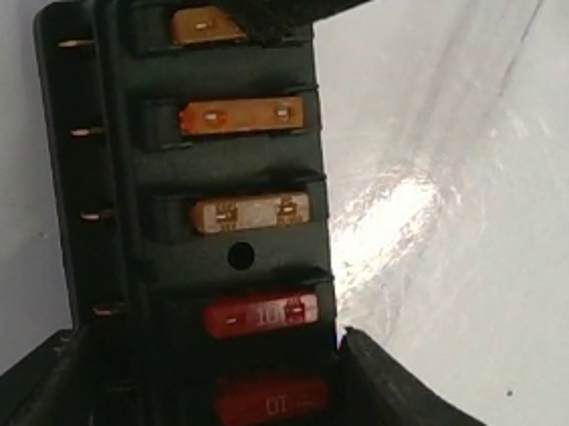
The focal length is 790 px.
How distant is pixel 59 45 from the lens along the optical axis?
0.454 feet

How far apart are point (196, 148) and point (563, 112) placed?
0.106 metres

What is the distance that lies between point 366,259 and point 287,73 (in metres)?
0.056

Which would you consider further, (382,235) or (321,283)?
(382,235)

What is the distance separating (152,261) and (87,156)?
0.077ft

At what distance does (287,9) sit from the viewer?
0.375ft

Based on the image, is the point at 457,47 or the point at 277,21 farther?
the point at 457,47

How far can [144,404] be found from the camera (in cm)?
14.0

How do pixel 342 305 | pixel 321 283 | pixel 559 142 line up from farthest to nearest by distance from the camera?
pixel 559 142 > pixel 342 305 > pixel 321 283

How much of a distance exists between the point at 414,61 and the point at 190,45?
0.066 meters

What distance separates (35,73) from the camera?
5.82 inches

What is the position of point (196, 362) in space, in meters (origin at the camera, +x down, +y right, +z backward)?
(0.026, -0.015, -0.136)

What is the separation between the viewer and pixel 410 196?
0.605 ft

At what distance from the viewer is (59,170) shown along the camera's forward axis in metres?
0.141

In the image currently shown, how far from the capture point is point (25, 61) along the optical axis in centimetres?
14.7

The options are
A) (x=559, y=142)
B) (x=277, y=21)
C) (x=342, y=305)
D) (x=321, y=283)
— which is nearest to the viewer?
(x=277, y=21)

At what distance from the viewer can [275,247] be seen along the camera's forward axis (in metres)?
0.139

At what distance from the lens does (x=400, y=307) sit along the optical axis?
0.611ft

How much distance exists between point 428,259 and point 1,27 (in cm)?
10.7

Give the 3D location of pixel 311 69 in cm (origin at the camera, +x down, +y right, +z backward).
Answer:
(-2.5, 0.5, -14.3)

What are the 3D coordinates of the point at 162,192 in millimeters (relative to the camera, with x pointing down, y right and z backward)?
(-3, -21, -134)

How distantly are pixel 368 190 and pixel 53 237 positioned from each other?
7.0 centimetres

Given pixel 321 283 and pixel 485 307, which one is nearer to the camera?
pixel 321 283
